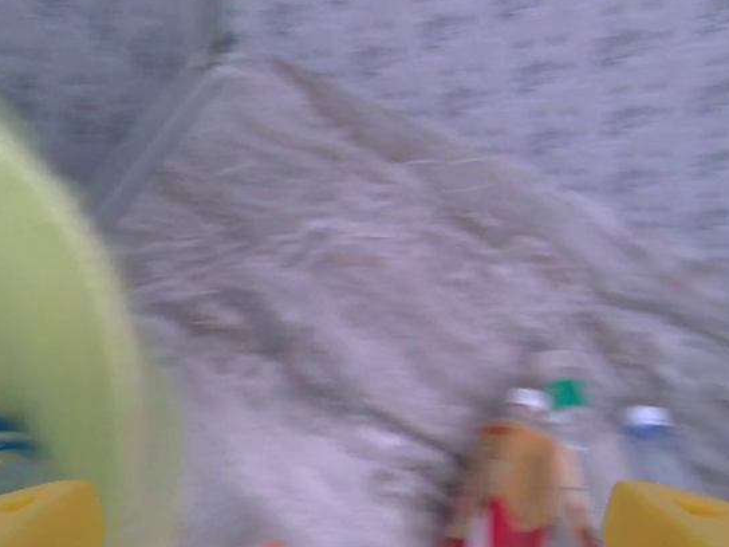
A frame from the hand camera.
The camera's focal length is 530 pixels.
Q: How far left or right should I steer the arm to line up with the bin near (x=2, y=299) in cm?
A: 15.7 centimetres left.
Q: What's the along-axis gap between the gripper tips and the bin near (x=2, y=299) in cm?
A: Around 14.4 centimetres.
